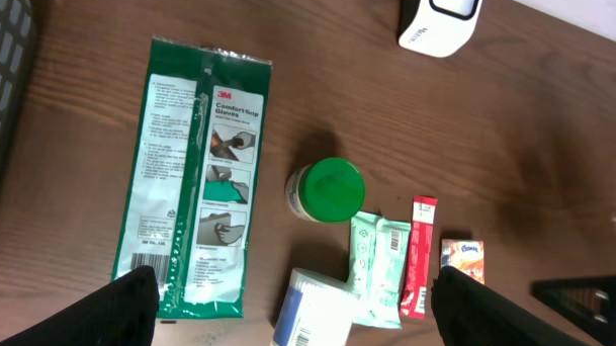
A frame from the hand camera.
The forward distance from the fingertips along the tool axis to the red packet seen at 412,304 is 9.0 inches.
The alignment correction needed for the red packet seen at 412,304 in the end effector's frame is 5.9 inches right and 10.6 inches down.
